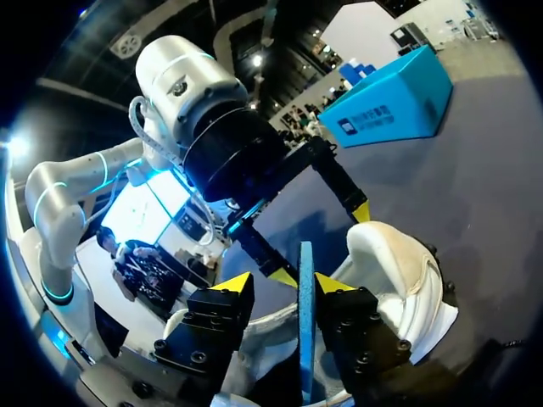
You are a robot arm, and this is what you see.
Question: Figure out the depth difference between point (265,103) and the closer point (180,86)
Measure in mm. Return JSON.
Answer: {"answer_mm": 6036}

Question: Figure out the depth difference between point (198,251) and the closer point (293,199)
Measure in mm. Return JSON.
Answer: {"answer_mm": 3154}

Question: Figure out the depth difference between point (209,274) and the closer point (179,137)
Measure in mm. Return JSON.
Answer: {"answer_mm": 3119}

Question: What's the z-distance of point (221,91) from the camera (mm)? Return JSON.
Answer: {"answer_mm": 133}

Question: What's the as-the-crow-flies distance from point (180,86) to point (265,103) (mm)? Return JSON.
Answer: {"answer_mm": 7298}

